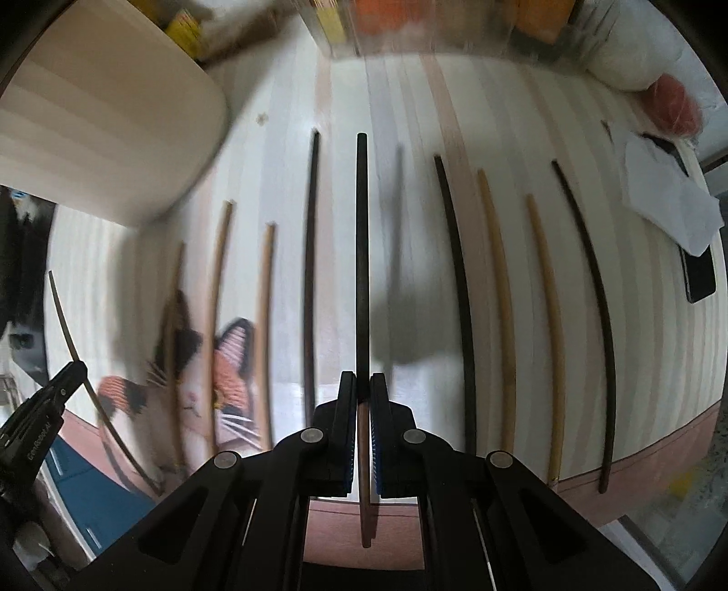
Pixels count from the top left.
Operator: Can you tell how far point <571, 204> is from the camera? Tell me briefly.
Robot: The distance from the camera to point <571, 204> is 5.8 inches.
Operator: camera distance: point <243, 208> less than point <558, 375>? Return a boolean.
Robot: false
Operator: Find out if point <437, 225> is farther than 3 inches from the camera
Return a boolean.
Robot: true
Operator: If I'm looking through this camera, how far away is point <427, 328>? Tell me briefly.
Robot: The camera depth at point <427, 328> is 6.3 inches.
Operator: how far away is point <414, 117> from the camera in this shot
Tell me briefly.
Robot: The camera sees point <414, 117> at a depth of 6.5 inches.
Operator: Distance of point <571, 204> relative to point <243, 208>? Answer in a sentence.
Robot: In the real scene, point <243, 208> and point <571, 204> are separated by 9.2 inches, point to point.
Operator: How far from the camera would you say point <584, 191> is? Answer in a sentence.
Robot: Relative to the camera, point <584, 191> sits at a depth of 5.7 inches.
